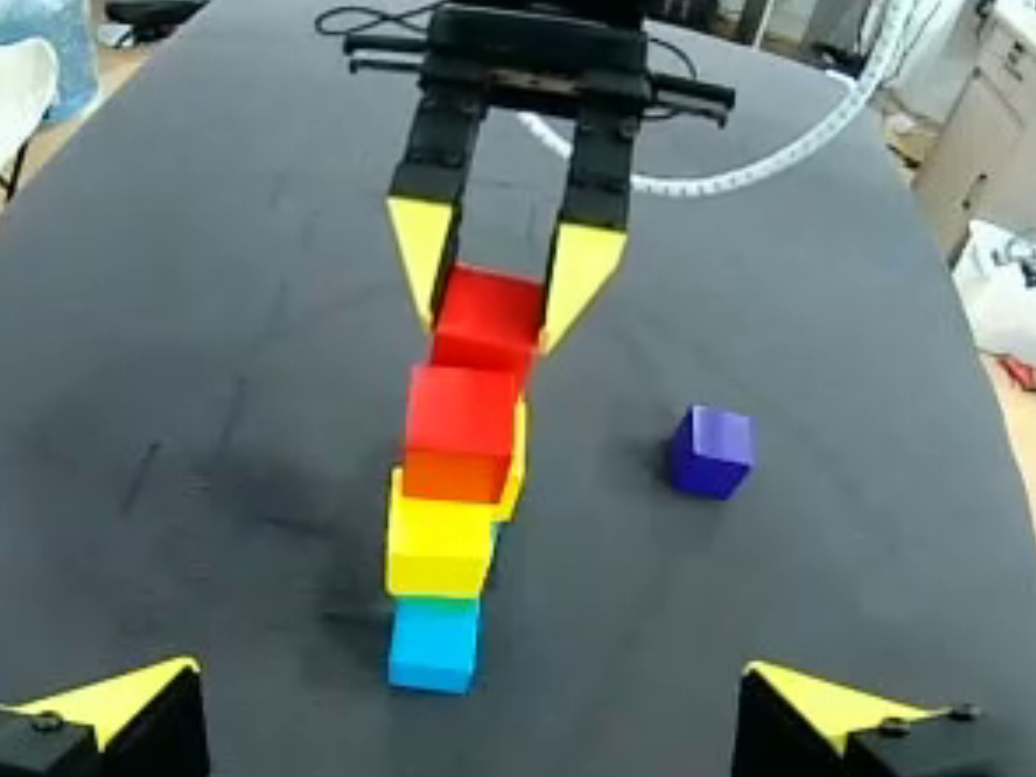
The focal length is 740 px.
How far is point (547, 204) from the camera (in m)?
0.469
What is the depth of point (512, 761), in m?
0.260
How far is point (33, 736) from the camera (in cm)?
6.6
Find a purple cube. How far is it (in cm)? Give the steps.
Pixel: (712, 446)
Opposite edges: (710, 407), (710, 498)
Size in the image = 498 - 407 = 91 px
True size: about 4.3 cm
Depth = focal length * true size / size in the image = 740 * 4.3 / 91 = 35.0 cm
